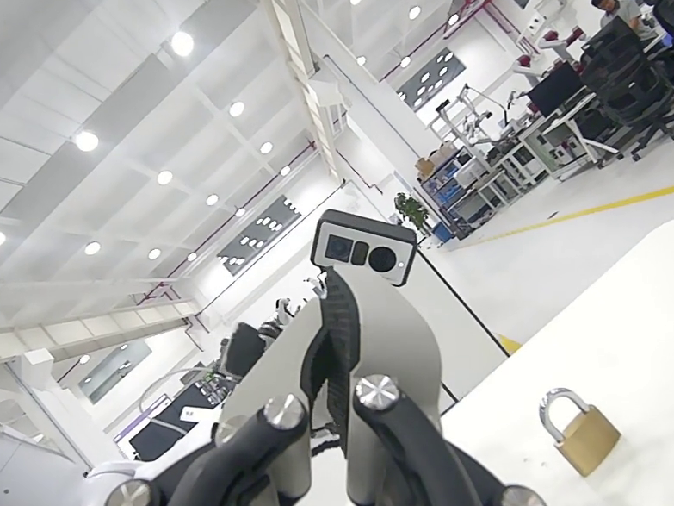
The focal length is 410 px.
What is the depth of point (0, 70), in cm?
263.6
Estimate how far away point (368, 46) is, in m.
5.554
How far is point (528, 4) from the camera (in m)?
5.851
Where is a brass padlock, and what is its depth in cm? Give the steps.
Position in the image: (589, 439)
Edge pixels: (556, 446), (596, 408)
Span in pixels = √((596 − 556)² + (446 − 408)²) = 55 px
Physical span ≈ 4.3 cm
Depth = focal length × physical span / span in pixels = 410 × 4.3 / 55 = 32.1 cm
